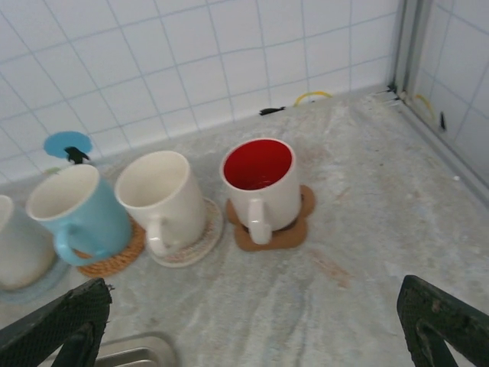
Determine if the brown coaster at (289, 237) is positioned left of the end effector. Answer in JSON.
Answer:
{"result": false}
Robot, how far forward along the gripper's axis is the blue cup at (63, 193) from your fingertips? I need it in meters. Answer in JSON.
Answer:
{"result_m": 0.25}
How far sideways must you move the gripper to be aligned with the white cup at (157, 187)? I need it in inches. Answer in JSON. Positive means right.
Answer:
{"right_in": -5}
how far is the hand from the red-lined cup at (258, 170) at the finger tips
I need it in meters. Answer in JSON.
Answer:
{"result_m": 0.29}
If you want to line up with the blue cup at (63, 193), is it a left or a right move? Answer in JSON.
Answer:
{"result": "left"}
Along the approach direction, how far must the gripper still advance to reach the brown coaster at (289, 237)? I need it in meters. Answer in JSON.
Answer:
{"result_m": 0.22}
